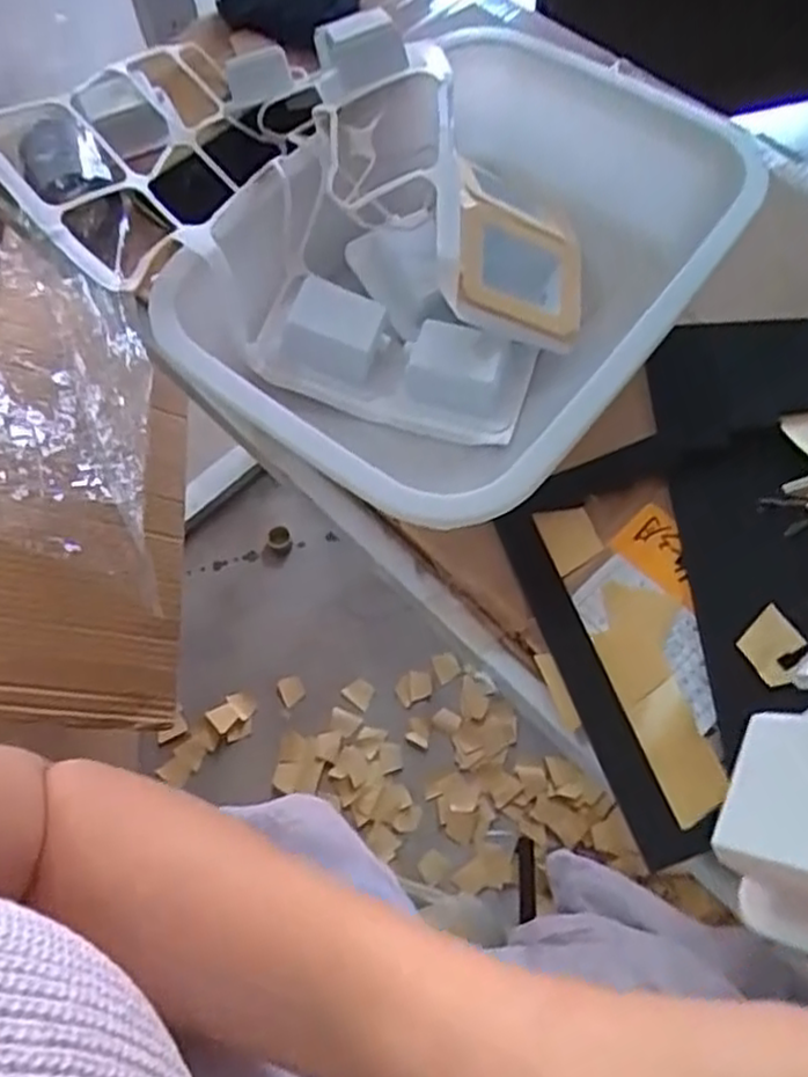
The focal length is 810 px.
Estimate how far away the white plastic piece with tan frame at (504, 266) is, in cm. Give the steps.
Edge pixels: (458, 157), (566, 350)
Actual size: about 13.4 cm
Size in pixels = sqrt((566 - 458)^2 + (350 - 157)^2) = 221 px
Distance from the camera = focal length * actual size / size in pixels = 810 * 13.4 / 221 = 49.1 cm
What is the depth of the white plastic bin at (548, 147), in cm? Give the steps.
Edge pixels: (628, 75), (307, 463)
Actual size: about 31.1 cm
Size in pixels = sqrt((628 - 307)^2 + (463 - 75)^2) = 504 px
Distance from the camera = focal length * actual size / size in pixels = 810 * 31.1 / 504 = 50.0 cm
